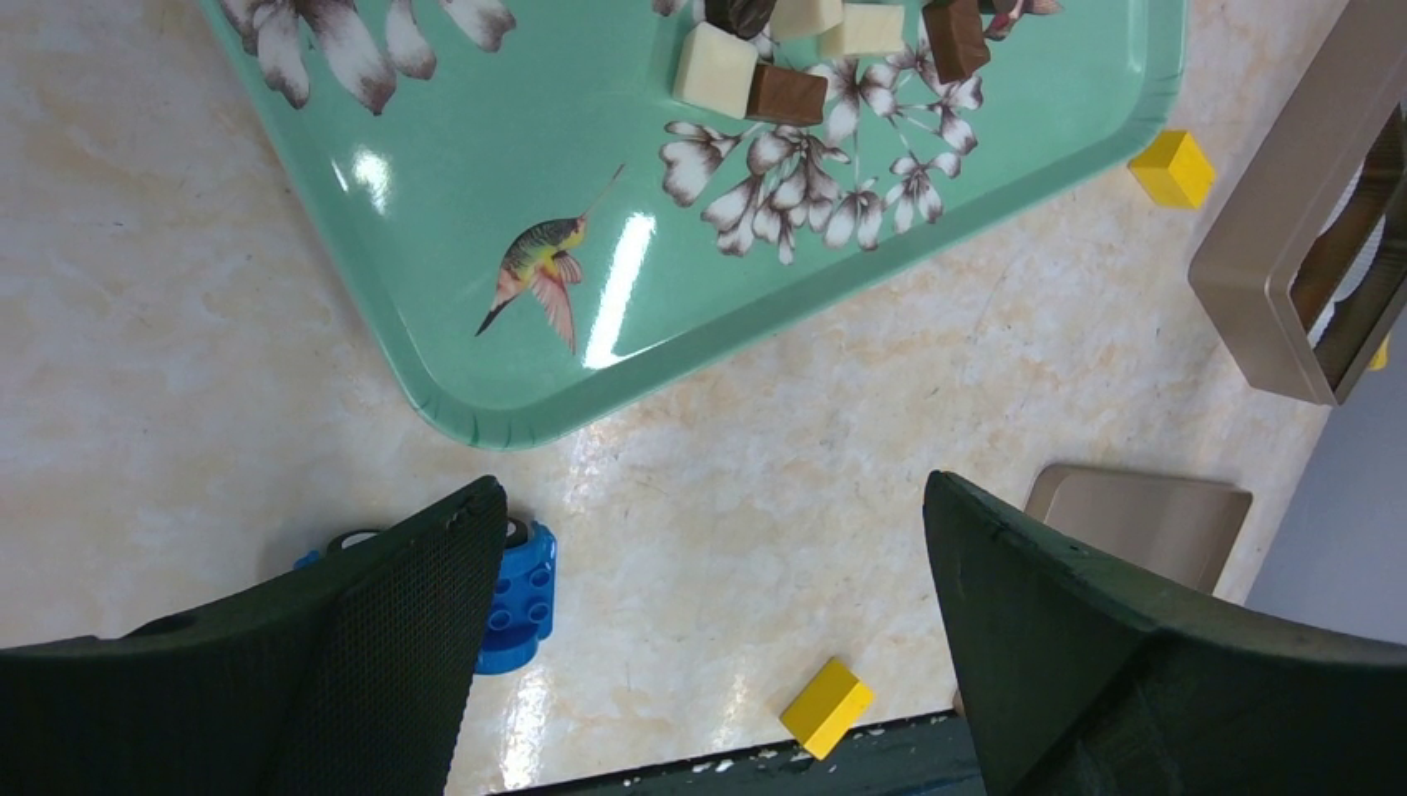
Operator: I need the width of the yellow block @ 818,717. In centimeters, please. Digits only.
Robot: 3.3
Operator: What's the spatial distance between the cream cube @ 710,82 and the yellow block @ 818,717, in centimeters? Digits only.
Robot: 34.6
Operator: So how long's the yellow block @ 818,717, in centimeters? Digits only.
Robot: 4.8
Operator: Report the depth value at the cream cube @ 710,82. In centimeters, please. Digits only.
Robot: 26.3
